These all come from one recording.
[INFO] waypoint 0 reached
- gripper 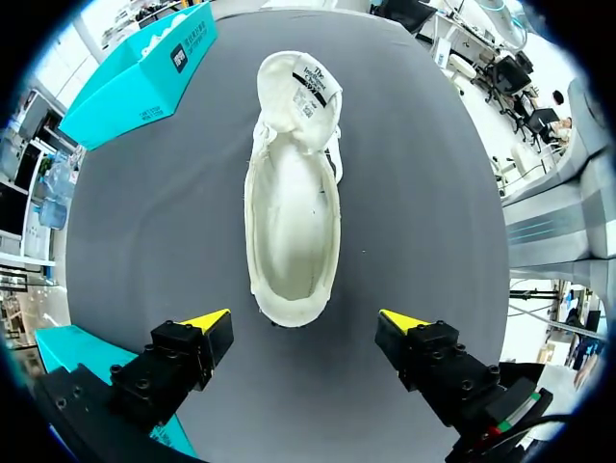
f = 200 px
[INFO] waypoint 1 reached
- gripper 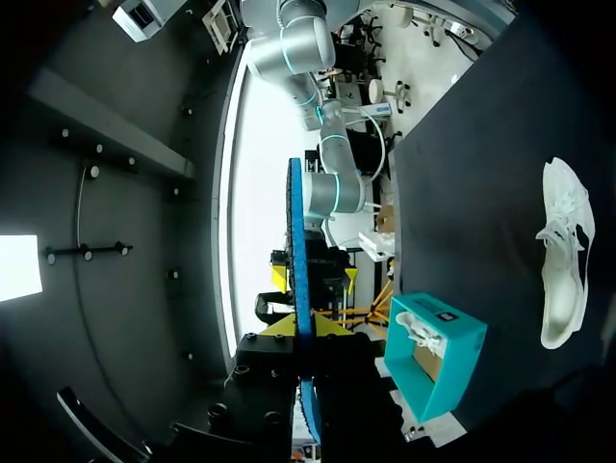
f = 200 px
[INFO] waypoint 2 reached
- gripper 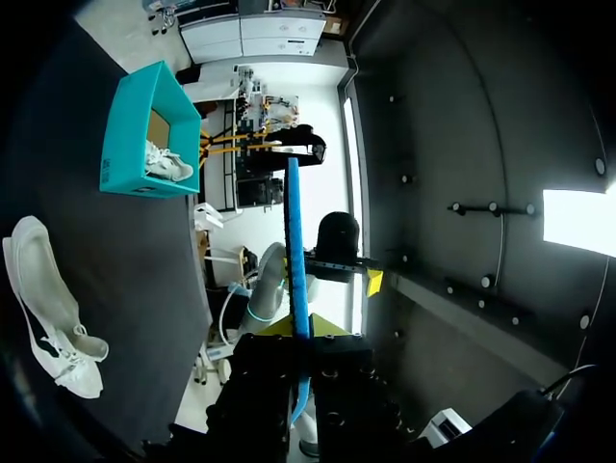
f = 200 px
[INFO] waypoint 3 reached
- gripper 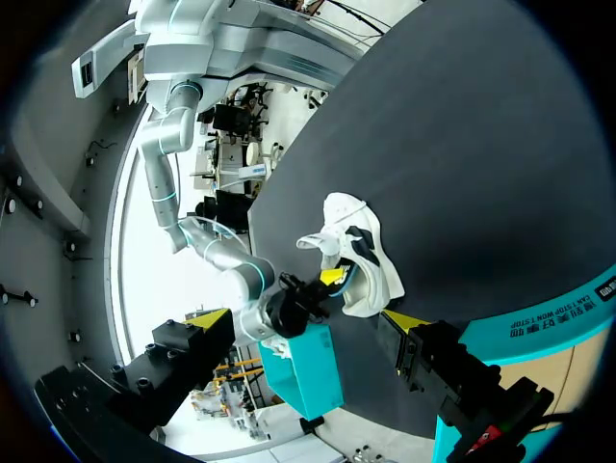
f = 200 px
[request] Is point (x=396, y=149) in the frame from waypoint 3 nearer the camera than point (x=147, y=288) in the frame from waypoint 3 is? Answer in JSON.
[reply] {"answer": true}
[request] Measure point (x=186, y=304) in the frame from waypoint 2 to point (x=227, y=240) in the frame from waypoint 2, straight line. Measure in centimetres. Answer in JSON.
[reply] {"answer_cm": 249.0}
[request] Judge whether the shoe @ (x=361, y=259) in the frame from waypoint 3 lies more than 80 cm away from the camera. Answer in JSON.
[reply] {"answer": false}
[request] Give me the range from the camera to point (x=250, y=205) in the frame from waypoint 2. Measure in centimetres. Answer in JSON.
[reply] {"answer_cm": 272.9}
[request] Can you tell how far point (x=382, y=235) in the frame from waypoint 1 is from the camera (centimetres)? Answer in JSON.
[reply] {"answer_cm": 279.8}
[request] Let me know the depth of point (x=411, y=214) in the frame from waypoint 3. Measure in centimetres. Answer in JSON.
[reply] {"answer_cm": 34.1}
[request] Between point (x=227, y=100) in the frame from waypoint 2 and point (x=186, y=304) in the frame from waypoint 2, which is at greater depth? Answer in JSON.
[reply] {"answer": "point (x=227, y=100) in the frame from waypoint 2"}
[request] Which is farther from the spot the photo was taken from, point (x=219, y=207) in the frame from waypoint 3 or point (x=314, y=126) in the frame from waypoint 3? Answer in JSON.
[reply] {"answer": "point (x=219, y=207) in the frame from waypoint 3"}
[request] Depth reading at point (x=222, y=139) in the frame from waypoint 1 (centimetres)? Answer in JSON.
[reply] {"answer_cm": 287.9}
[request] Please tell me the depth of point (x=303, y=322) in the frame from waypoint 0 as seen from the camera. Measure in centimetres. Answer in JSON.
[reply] {"answer_cm": 12.3}
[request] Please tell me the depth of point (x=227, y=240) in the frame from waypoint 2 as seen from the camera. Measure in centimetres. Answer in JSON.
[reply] {"answer_cm": 306.0}
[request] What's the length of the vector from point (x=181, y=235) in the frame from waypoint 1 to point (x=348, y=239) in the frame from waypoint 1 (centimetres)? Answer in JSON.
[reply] {"answer_cm": 272.1}
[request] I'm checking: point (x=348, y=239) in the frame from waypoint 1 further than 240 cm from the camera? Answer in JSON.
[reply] {"answer": true}
